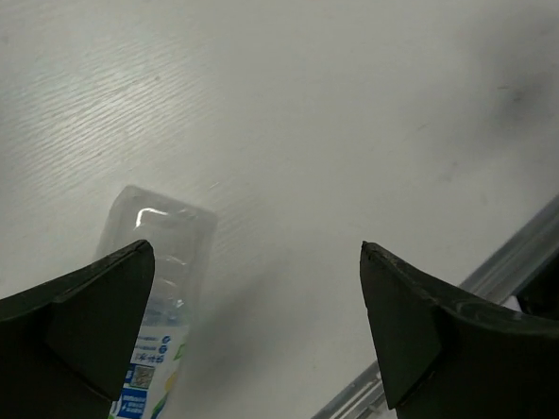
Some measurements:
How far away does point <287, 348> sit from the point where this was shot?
29.8 cm.
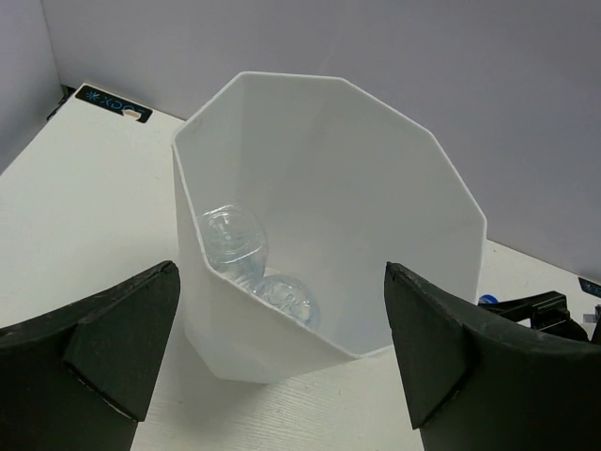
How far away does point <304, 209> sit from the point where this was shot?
39.2 cm.
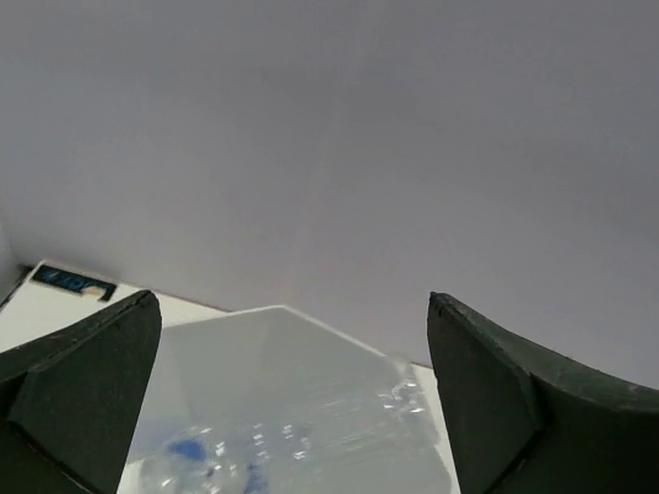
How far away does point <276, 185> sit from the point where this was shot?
50.0 cm.
